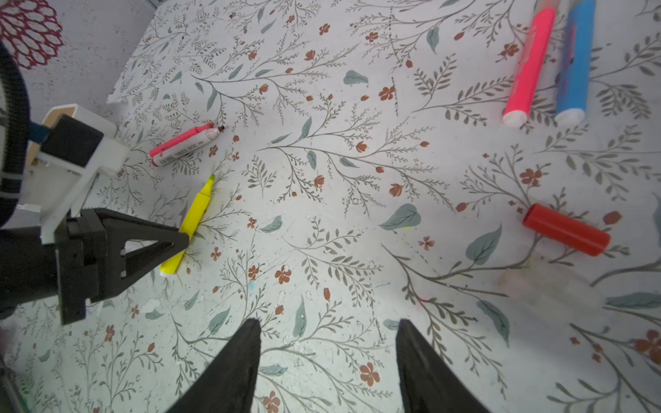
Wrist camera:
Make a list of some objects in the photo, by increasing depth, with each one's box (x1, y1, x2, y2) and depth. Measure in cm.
- red marker cap: [523, 203, 610, 256], 14.1 cm
- translucent plastic object: [499, 257, 605, 325], 14.6 cm
- blue marker: [555, 0, 596, 126], 16.4 cm
- pink marker: [503, 0, 560, 128], 17.5 cm

